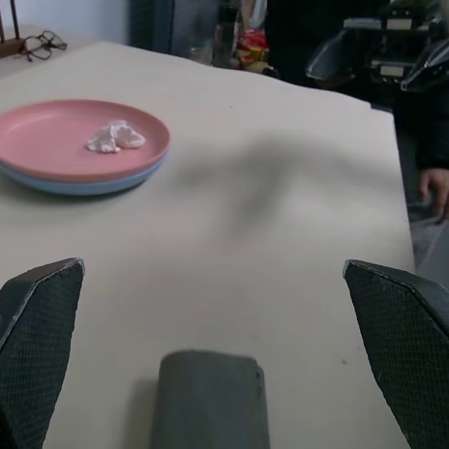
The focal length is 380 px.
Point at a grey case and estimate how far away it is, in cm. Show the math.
Position in the image: (209, 405)
Opposite edges: (155, 406), (266, 406)
Span in pixels = 266 - 155 = 111 px
True span ≈ 5.6 cm
Depth = focal length * true span / span in pixels = 380 * 5.6 / 111 = 19.2 cm
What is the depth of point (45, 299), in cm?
7.9
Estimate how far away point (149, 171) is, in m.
0.38
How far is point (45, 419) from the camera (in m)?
0.07
